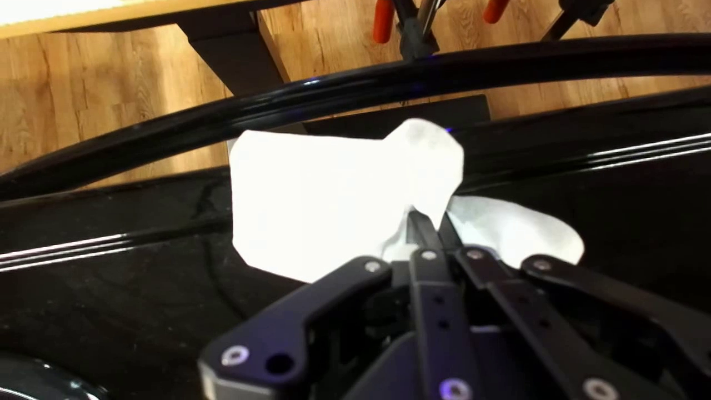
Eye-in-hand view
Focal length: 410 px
- Compute the depth of the wood floor at (133, 105) in camera coordinates. No need to be exact.
- About 113 cm.
- Compute the depth of point (662, 303) in camera coordinates. No need to be exact.
- About 10 cm.
- Compute the depth of the oven handle at (361, 91) in camera coordinates. No need to be exact.
- About 26 cm.
- Compute the depth of the white cloth at (316, 205) in camera coordinates. No need to be exact.
- About 17 cm.
